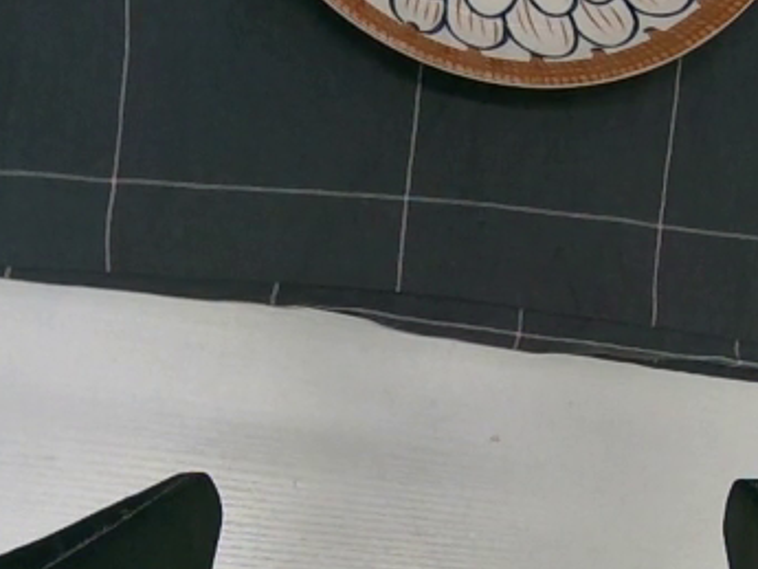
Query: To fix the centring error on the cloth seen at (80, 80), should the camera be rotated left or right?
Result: left
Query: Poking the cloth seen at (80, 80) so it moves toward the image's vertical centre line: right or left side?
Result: left
